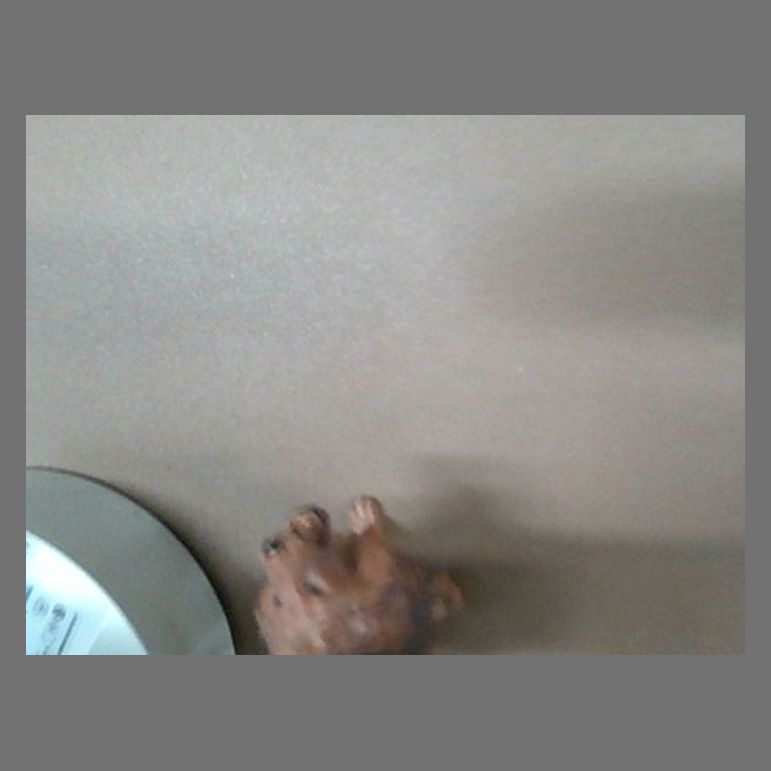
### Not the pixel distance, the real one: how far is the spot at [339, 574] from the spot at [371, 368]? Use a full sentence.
The Euclidean distance from the spot at [339, 574] to the spot at [371, 368] measures 7.1 centimetres.

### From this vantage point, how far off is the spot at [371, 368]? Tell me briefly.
The spot at [371, 368] is at a depth of 20.1 centimetres.

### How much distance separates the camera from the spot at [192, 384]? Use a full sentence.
The photo places the spot at [192, 384] at a depth of 21.5 centimetres.

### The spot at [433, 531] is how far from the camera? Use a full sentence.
From the viewpoint of this photo, the spot at [433, 531] is 20.4 centimetres away.

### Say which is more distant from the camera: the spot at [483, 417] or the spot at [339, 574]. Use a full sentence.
Given the spot at [483, 417] and the spot at [339, 574], the farther one from the lens is the spot at [483, 417].

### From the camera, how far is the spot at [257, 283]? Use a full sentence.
Measured from the camera, the spot at [257, 283] is 20.5 centimetres away.

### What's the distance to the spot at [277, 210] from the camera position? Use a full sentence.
Measured from the camera, the spot at [277, 210] is 20.0 centimetres away.

